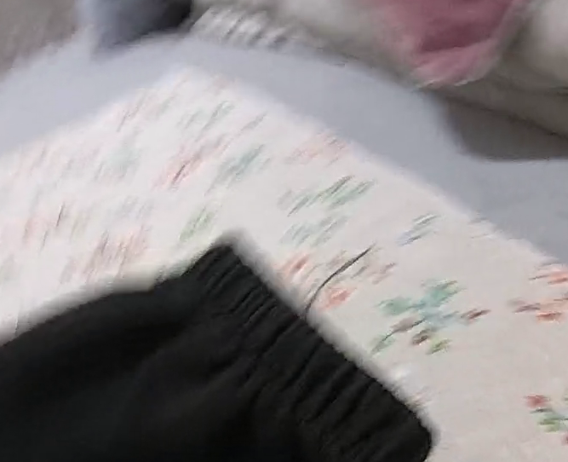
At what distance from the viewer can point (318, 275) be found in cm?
25.9

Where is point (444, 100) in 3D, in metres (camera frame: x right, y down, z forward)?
(0.100, -0.084, 0.389)

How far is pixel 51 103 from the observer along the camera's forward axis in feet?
2.376

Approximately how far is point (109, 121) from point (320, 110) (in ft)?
0.727

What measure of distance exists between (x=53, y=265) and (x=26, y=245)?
5.1 cm

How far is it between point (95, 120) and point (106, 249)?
27.5 centimetres

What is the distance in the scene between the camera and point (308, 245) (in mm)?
283

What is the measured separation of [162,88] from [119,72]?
0.190 metres

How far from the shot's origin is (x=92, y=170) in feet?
1.490

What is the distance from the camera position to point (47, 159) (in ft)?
1.706

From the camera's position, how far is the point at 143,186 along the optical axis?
39.7cm

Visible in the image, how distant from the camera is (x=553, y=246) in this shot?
0.772ft

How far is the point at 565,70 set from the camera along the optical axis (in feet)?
0.908

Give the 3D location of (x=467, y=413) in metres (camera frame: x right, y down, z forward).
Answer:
(0.055, 0.053, 0.179)

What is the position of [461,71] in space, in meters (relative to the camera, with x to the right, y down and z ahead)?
(0.088, -0.082, 0.306)

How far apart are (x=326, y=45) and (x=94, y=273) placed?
304 mm

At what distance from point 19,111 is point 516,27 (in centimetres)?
65.5

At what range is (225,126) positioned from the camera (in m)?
0.443
